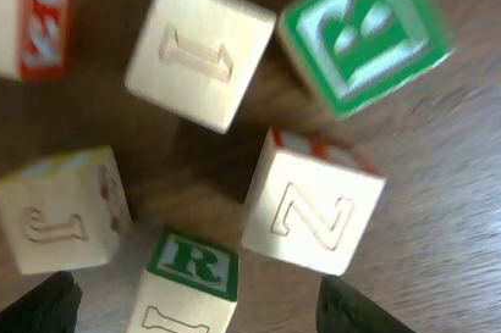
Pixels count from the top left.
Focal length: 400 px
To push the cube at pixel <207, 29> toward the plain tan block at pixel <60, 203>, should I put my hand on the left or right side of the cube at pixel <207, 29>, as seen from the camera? right
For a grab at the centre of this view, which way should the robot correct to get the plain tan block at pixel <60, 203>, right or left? left
